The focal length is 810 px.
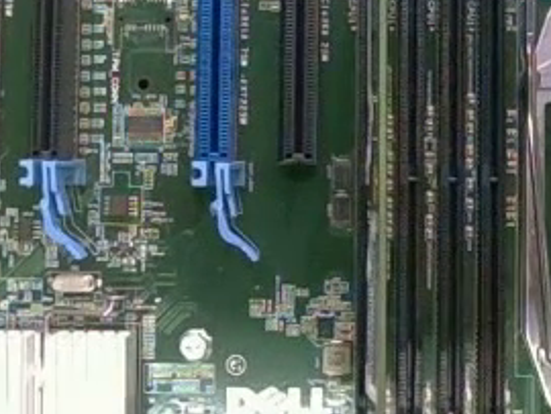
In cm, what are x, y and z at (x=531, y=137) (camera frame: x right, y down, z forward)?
(6.4, -1.7, 19.7)

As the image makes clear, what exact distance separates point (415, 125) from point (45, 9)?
9.7cm

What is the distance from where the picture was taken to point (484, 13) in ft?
0.65

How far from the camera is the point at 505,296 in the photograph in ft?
0.66

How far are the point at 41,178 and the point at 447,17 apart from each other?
10.8 cm

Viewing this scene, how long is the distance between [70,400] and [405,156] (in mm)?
101

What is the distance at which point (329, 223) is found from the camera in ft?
0.67

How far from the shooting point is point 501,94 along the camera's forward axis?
199mm

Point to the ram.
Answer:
(382, 117)

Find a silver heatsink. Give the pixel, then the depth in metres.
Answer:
(37, 412), 0.203 metres

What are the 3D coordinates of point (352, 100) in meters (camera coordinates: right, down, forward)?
(0.020, -0.027, 0.203)

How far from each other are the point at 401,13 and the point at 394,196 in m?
0.05

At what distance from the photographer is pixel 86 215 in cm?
20.9

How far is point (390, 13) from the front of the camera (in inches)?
7.90

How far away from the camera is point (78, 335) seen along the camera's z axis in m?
0.20

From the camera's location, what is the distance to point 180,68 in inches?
8.12
